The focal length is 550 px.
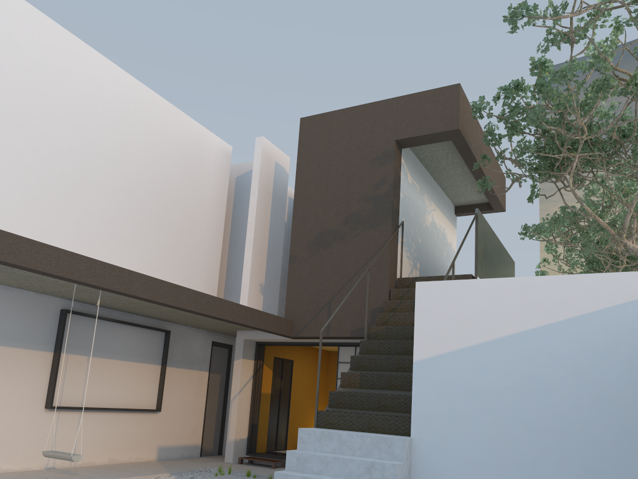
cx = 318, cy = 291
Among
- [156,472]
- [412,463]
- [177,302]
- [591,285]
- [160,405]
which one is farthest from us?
[160,405]

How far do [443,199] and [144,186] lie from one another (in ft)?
18.3

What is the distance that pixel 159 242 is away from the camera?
8.87 meters

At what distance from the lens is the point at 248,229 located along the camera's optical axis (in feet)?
32.4

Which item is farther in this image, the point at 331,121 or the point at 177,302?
the point at 331,121

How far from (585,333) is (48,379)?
6270 mm

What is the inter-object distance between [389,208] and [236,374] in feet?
12.4

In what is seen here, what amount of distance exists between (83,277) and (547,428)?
4448mm

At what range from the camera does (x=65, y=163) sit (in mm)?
7404

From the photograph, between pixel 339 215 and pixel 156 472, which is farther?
pixel 339 215

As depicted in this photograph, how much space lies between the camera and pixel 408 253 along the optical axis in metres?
8.79

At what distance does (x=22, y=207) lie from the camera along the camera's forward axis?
6848 millimetres

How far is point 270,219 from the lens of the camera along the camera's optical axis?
10.3 metres

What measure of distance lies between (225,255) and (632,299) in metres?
7.92

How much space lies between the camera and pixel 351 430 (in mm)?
5708

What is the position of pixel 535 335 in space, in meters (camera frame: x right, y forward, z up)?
(1.92, 4.87, -0.39)

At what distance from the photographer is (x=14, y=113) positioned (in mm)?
6799

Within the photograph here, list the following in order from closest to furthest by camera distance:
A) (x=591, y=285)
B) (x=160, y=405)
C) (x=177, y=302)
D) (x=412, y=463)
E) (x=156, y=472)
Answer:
(x=591, y=285) < (x=412, y=463) < (x=177, y=302) < (x=156, y=472) < (x=160, y=405)

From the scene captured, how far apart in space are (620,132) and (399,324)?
370 centimetres

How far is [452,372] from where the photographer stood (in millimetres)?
5152

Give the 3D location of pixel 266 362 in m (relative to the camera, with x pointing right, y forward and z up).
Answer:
(-0.95, 9.97, -1.29)

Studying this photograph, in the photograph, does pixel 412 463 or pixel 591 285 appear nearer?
pixel 591 285

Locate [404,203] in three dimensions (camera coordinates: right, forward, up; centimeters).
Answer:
(136, 872, 139)
